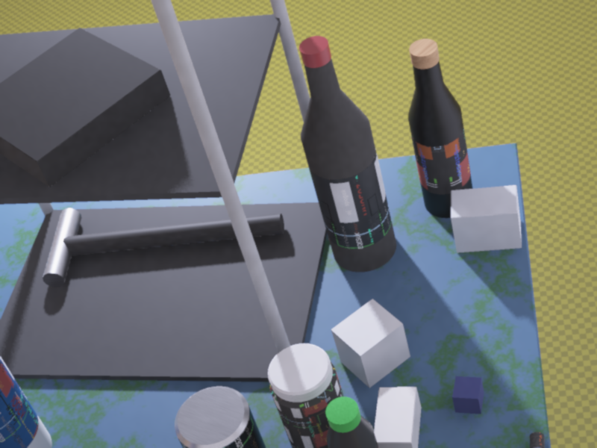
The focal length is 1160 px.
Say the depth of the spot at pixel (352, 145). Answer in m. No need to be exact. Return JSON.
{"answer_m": 1.2}
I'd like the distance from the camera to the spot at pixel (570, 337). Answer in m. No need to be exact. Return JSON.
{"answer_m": 2.0}
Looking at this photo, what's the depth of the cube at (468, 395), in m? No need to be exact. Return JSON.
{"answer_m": 1.2}
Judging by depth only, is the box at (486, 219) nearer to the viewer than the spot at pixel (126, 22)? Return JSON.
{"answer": true}
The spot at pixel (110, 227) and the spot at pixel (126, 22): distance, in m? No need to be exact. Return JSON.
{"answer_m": 1.6}
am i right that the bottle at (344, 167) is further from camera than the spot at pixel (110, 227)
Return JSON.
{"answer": false}
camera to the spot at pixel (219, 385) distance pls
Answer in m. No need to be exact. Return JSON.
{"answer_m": 1.3}
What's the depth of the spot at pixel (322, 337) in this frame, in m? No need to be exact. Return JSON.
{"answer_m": 1.3}
